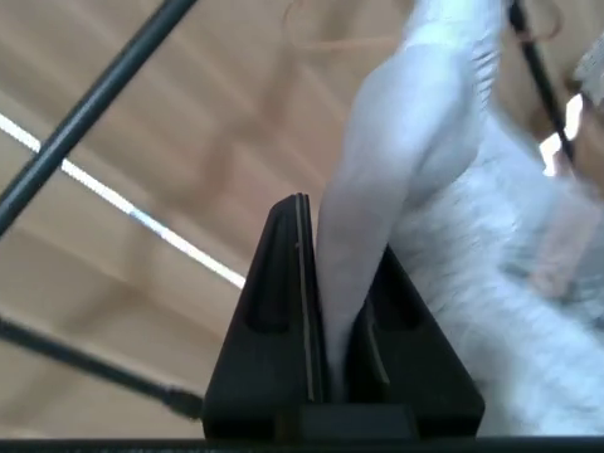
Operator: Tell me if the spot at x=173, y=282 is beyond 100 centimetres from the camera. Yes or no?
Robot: no
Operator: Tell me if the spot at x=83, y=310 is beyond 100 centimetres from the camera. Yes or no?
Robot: no
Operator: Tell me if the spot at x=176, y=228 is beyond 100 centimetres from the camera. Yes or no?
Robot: no
